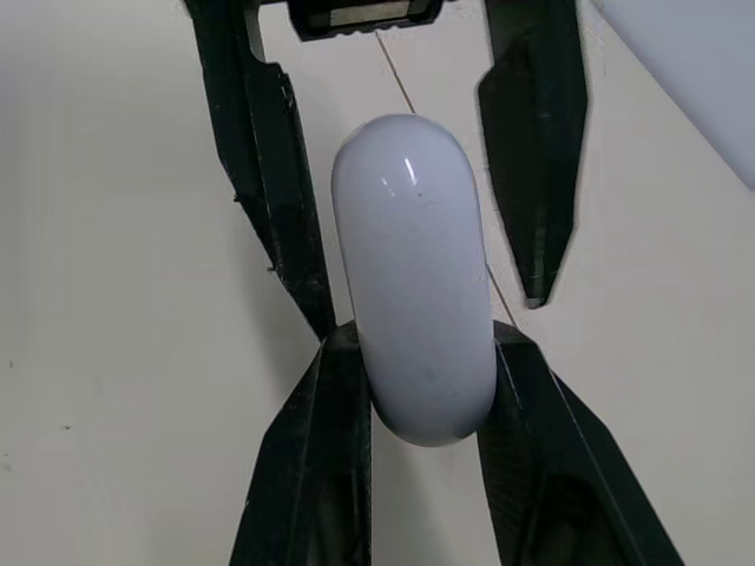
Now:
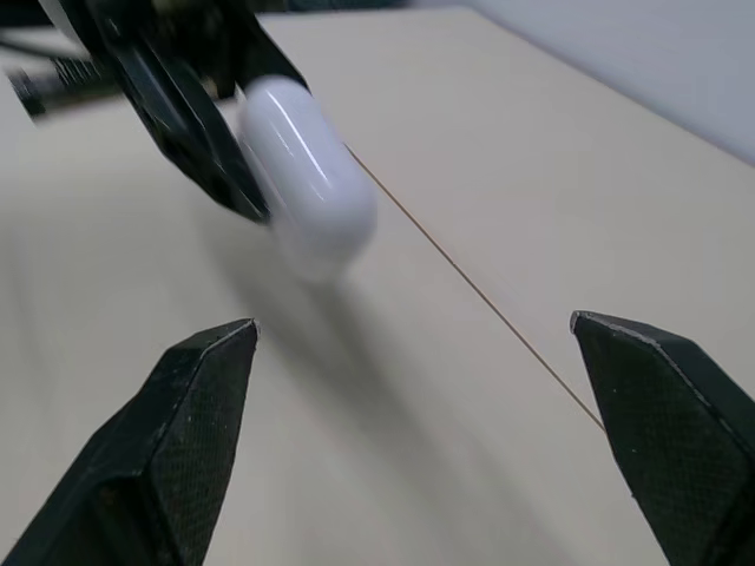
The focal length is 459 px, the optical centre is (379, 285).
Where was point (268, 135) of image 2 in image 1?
moved
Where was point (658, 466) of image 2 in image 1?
on the gripper
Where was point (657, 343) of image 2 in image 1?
on the gripper
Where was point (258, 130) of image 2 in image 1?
moved
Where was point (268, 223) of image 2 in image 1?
moved
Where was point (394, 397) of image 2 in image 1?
hidden
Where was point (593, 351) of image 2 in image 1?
on the gripper
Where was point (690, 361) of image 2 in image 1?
on the gripper
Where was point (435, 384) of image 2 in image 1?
hidden
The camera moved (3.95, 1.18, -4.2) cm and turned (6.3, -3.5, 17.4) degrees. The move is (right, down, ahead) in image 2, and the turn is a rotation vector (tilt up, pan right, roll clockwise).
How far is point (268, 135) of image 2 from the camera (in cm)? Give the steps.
Same point in image 1: it moved, so can't triangulate
Depth by eye ≈ 12.4 cm
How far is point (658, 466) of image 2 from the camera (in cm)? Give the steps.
Same point in image 1: it moves with the camera, so can't triangulate
Depth by eye ≈ 7.2 cm
